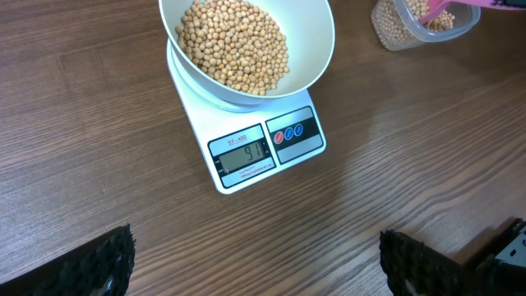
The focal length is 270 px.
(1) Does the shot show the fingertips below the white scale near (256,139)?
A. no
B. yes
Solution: B
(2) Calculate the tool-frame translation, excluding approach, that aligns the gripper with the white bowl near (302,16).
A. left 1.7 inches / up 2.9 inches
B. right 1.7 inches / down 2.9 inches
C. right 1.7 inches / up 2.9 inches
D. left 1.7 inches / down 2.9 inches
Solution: C
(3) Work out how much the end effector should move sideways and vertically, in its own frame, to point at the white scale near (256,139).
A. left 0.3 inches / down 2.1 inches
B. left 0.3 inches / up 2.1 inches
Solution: A
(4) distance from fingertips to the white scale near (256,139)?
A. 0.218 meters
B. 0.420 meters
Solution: A
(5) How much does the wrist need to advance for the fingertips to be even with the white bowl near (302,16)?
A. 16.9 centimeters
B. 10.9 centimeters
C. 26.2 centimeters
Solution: C
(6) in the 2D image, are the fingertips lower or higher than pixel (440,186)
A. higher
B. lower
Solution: B
